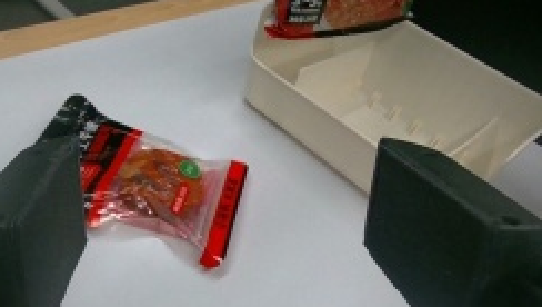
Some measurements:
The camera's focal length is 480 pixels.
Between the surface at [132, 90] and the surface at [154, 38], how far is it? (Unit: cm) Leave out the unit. 10.5
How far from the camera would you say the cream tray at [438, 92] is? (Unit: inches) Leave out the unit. 19.2
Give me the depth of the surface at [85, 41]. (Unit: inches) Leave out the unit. 18.8
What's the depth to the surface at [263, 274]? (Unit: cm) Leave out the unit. 32.6
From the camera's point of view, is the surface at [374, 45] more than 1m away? Nope
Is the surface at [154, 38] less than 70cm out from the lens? Yep
